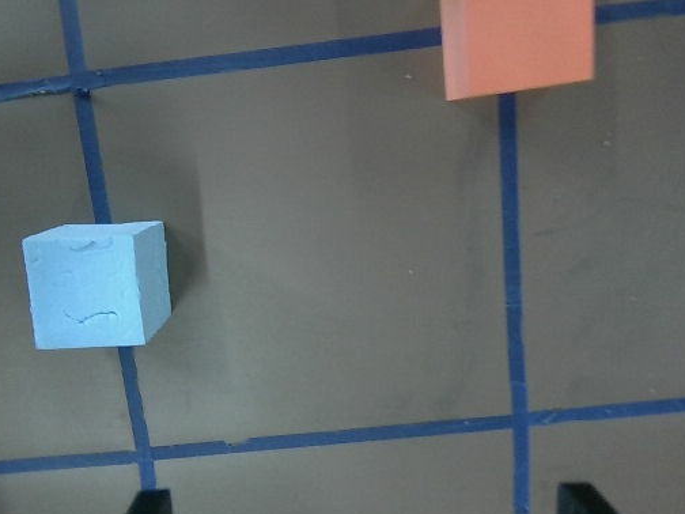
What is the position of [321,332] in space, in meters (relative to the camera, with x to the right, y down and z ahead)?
(-0.013, 0.047, 0.393)

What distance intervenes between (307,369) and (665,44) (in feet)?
0.914

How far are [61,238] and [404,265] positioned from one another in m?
0.194

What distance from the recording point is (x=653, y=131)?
14.60 inches

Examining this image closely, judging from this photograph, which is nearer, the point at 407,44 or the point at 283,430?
the point at 407,44

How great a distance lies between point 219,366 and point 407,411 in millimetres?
123

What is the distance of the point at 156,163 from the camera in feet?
1.221

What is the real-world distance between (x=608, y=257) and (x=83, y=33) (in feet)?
1.093

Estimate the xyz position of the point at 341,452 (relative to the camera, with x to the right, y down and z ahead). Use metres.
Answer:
(0.000, 0.127, 0.410)

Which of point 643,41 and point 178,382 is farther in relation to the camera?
point 178,382

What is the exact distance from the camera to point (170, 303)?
387 millimetres

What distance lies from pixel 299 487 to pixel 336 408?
0.062 meters

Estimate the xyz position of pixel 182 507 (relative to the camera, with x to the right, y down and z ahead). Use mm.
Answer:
(-107, 169, 417)

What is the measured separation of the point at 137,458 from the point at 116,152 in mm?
199

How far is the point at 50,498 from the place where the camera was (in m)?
0.415

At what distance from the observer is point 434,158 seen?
1.223 feet

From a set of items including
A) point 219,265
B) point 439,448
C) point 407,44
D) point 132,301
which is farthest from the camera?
point 439,448

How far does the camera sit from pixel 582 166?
0.374 m

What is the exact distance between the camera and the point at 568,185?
37.7 centimetres

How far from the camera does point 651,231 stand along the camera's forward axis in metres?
0.383

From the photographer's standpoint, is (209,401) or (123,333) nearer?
(123,333)

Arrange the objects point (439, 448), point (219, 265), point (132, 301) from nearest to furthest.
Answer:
point (132, 301) < point (219, 265) < point (439, 448)

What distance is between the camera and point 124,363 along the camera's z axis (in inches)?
15.64
